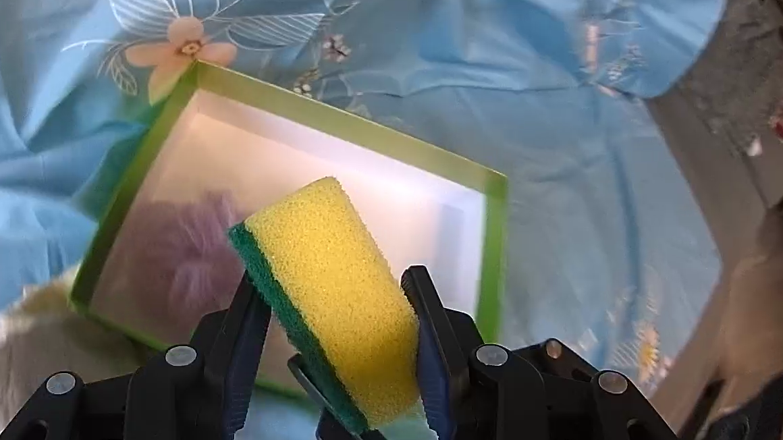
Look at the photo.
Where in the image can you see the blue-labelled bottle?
can't see any blue-labelled bottle
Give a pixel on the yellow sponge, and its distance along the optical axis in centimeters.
(335, 268), 10 centimeters
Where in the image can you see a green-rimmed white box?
(497, 248)
